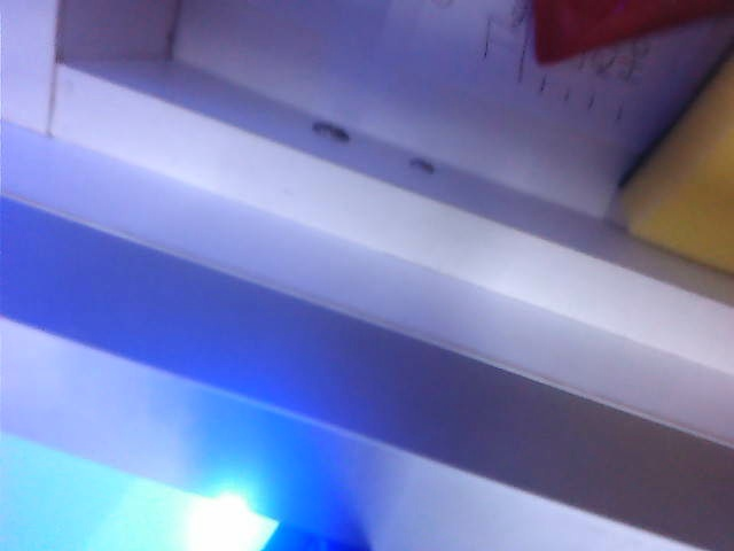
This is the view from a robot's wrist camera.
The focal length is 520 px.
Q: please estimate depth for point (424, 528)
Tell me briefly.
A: The distance between the lens and point (424, 528) is 8 centimetres.
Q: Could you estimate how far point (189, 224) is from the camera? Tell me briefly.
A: The depth of point (189, 224) is 10 centimetres.
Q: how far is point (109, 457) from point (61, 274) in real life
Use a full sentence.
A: In the real scene, point (61, 274) and point (109, 457) are separated by 3 centimetres, point to point.
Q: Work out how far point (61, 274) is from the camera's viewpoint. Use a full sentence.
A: As far as I can tell, point (61, 274) is 8 centimetres from the camera.
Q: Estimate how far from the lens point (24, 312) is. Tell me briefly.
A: Point (24, 312) is at a depth of 7 centimetres.
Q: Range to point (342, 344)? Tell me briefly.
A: Point (342, 344) lies at roughly 9 centimetres from the camera.
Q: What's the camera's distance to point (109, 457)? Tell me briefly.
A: Point (109, 457) appears at a camera distance of 8 centimetres.
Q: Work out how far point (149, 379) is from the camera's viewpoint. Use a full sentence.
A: From where the picture was taken, point (149, 379) is about 7 centimetres away.
